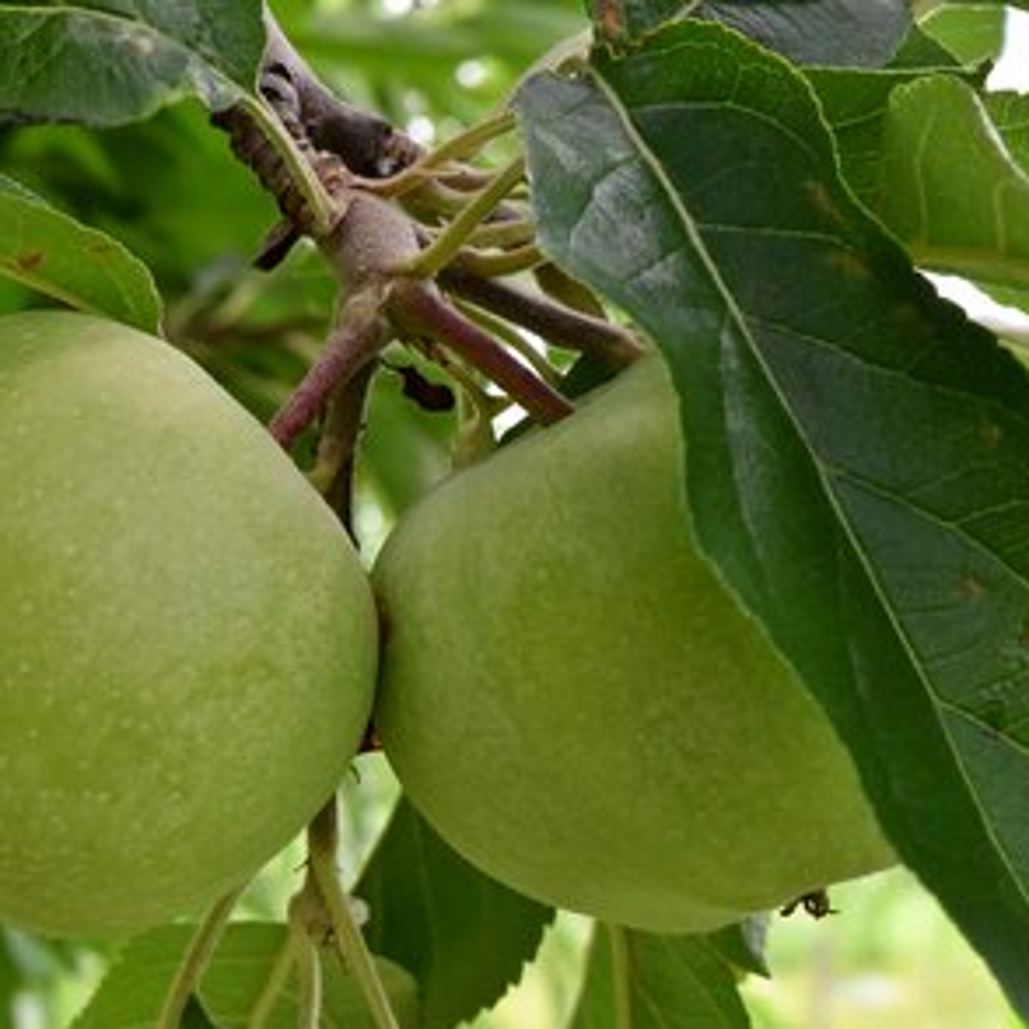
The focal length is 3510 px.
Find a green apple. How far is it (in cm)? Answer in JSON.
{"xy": [71, 628], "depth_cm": 37.1}
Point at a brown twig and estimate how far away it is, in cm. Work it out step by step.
Location: (547, 316)
Edge pixels: (439, 274), (638, 355)
Size in the image = √((638 − 439)² + (355 − 274)²) = 215 px
Actual size ≈ 2.6 cm
Depth = focal length × actual size / size in the image = 3510 × 2.6 / 215 = 42.4 cm
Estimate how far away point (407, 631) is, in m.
0.396
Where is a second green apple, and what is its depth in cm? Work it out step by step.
Location: (607, 691)
Edge pixels: (467, 474), (747, 908)
Size in the image = √((747 − 467)² + (908 − 474)²) = 516 px
Actual size ≈ 5.6 cm
Depth = focal length × actual size / size in the image = 3510 × 5.6 / 516 = 38.1 cm
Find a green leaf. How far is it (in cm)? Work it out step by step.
Location: (446, 922)
Edge pixels: (386, 827), (495, 1002)
Size in the image = √((495 − 386)² + (1002 − 827)²) = 206 px
Actual size ≈ 3.0 cm
Depth = focal length × actual size / size in the image = 3510 × 3.0 / 206 = 51.1 cm
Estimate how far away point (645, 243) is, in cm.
37.7
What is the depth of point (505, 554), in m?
0.385
